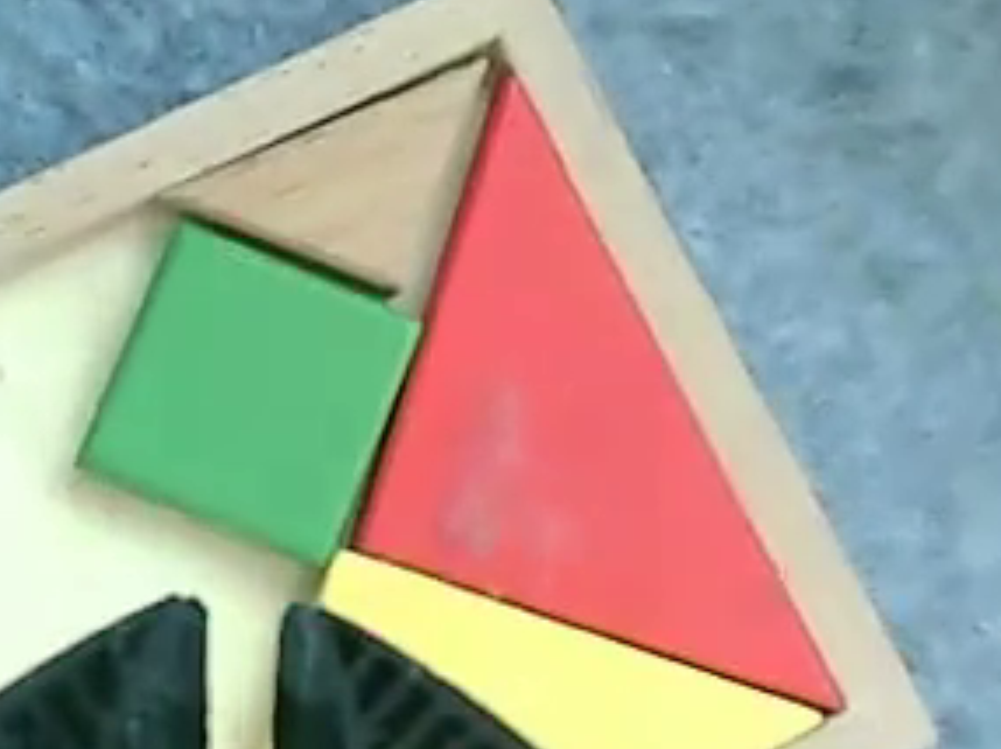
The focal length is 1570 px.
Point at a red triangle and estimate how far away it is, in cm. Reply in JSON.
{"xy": [554, 481], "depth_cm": 20.5}
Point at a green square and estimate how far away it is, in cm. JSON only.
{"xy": [257, 376], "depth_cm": 20.3}
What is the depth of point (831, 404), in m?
0.220
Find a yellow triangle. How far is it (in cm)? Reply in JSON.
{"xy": [638, 726], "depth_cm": 20.3}
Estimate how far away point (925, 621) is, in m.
0.218
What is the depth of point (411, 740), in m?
0.111
